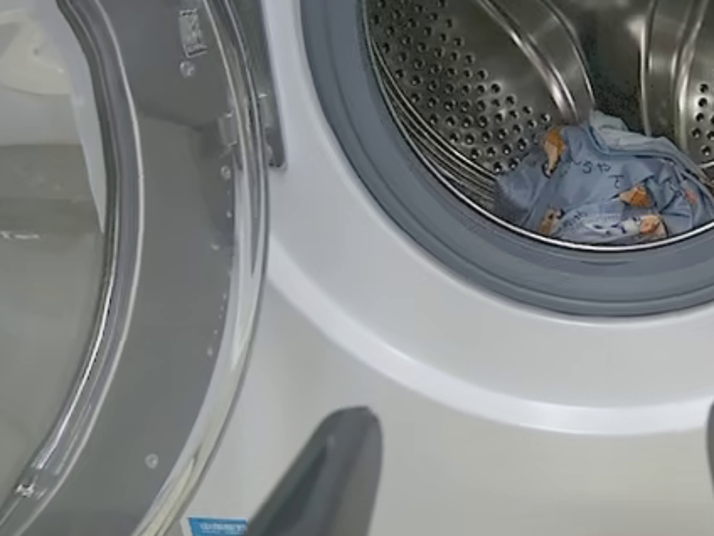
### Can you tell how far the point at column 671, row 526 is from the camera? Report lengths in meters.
0.506 m

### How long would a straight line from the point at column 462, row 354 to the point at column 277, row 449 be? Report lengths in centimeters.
13.1 cm

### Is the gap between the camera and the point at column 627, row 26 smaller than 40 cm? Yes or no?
no

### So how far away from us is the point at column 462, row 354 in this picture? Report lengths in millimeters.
493 mm

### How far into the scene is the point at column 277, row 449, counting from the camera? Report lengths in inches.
20.9 in

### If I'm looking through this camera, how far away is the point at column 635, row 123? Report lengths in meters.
0.668 m

